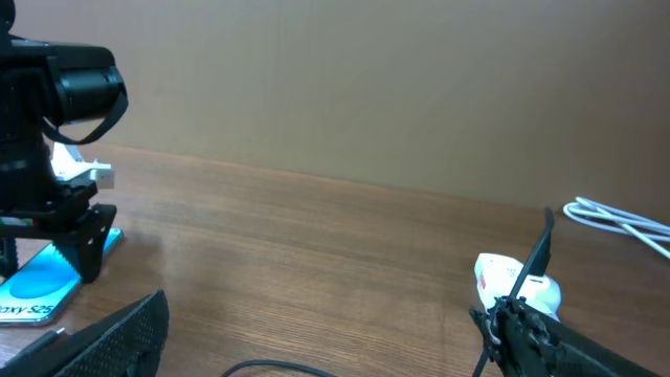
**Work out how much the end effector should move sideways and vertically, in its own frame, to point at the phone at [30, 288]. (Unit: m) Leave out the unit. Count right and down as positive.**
-0.288, 0.150

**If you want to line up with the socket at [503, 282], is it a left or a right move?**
right

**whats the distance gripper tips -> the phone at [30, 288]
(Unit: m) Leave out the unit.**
0.370

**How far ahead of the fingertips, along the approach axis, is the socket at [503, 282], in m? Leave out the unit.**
0.195

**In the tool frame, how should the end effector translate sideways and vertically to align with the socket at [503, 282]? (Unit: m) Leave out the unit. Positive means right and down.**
0.169, 0.154

